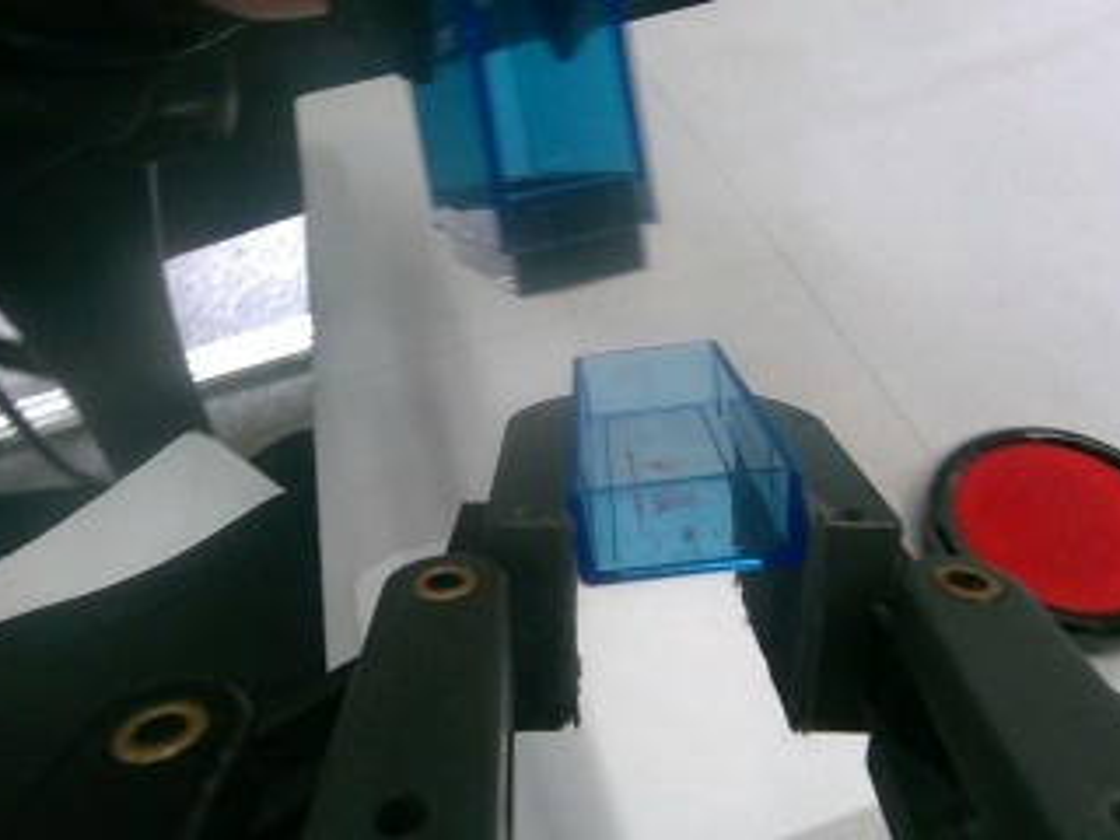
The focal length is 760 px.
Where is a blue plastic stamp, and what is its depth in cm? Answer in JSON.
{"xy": [733, 484], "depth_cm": 8.2}
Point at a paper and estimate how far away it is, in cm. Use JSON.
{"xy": [190, 491], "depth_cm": 30.4}
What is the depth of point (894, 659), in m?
0.072
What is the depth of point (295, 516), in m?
0.286
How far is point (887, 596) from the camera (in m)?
0.075
